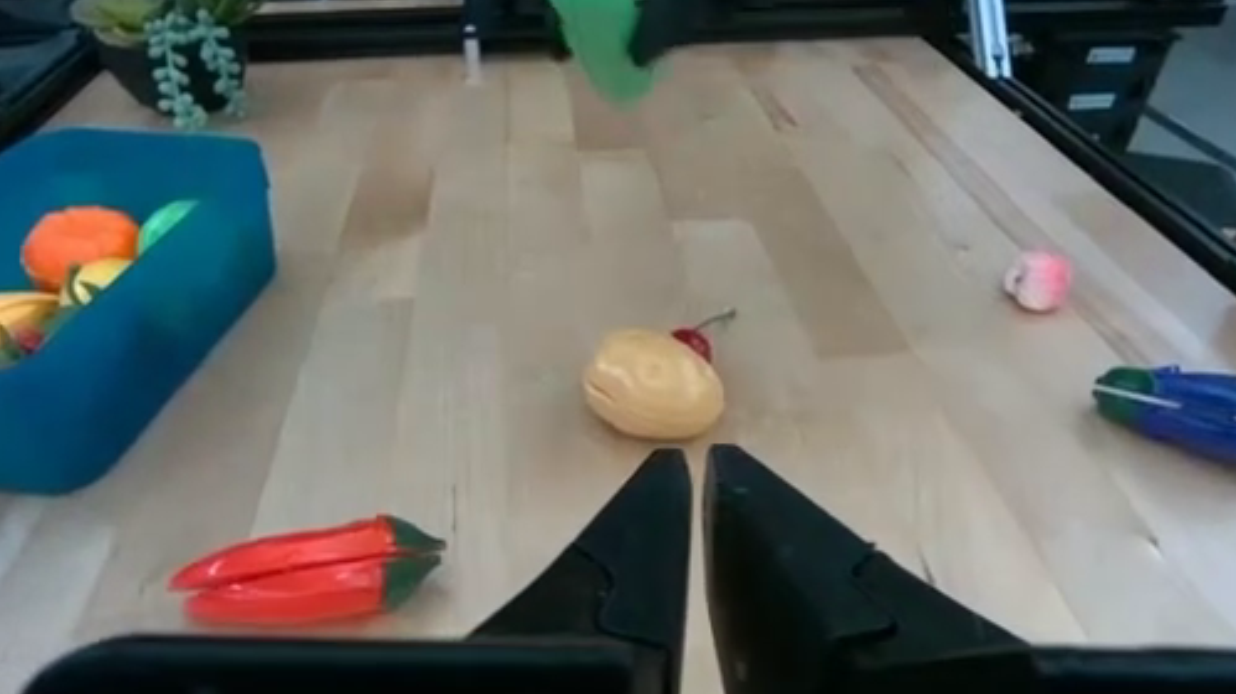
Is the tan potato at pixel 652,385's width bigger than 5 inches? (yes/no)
no
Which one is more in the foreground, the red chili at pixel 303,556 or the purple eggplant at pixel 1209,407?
The red chili is in front.
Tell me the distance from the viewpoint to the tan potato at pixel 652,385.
Looks like 30.9 centimeters.
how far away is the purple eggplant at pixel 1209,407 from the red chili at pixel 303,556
Around 33.2 centimeters.
